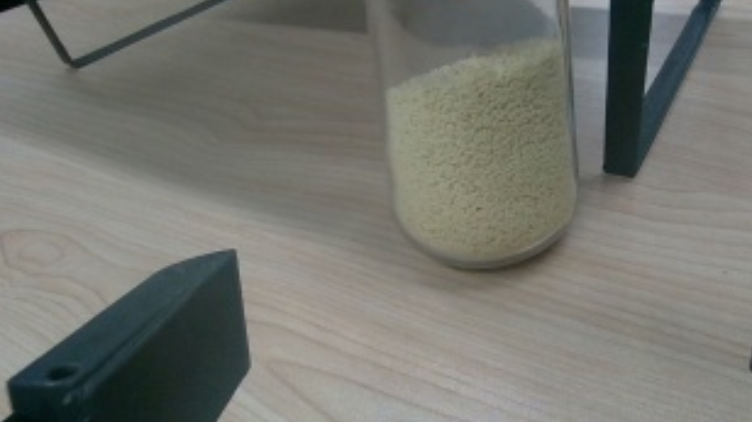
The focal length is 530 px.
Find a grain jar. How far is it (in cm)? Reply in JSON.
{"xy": [482, 147], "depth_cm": 14.7}
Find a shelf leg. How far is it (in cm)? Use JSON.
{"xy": [633, 54], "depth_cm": 17.4}
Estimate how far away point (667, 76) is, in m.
0.258
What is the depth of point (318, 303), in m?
0.178
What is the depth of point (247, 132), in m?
0.273
